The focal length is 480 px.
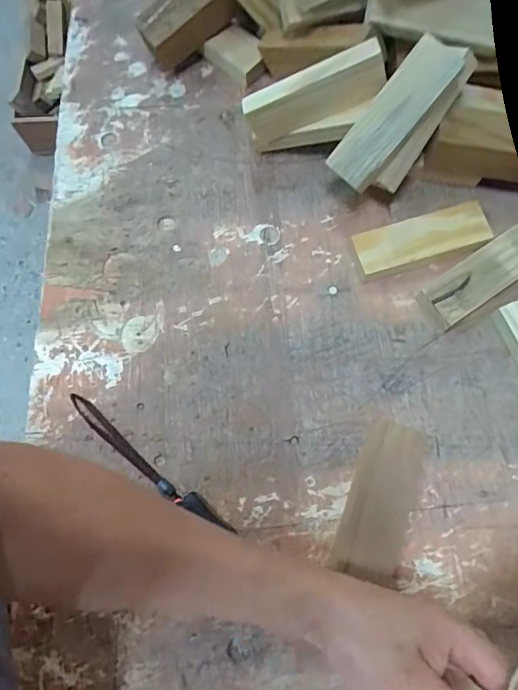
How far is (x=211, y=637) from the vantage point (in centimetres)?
37.7

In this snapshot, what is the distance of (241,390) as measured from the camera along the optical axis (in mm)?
431

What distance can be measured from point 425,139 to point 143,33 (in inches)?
12.30

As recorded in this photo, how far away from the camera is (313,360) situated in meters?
0.44

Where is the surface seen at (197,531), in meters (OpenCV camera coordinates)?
(-0.038, 0.115, 0.295)

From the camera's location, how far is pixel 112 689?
1.216 ft

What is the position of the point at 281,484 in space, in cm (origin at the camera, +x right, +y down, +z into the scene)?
(1.9, 11.9, 40.7)

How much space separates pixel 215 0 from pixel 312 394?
1.340 feet

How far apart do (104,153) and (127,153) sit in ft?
0.08

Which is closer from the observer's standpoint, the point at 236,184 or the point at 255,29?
the point at 236,184

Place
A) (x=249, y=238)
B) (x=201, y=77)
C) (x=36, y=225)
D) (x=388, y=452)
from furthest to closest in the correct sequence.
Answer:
(x=36, y=225)
(x=201, y=77)
(x=249, y=238)
(x=388, y=452)

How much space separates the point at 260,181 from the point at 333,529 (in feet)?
1.11

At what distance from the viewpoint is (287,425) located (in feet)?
1.38

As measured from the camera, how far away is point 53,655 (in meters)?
0.38

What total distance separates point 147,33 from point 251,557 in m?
0.51

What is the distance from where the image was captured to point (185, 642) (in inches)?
14.80

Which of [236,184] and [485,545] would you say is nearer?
[485,545]

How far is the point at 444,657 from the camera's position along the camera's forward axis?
10.92 inches

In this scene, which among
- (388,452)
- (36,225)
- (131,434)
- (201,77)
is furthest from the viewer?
(36,225)

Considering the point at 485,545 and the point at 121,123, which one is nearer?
the point at 485,545

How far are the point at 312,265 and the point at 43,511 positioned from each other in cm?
31.3

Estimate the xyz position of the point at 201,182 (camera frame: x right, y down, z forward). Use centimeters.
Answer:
(-5.8, -16.6, 48.8)

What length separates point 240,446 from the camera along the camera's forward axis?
0.42 metres
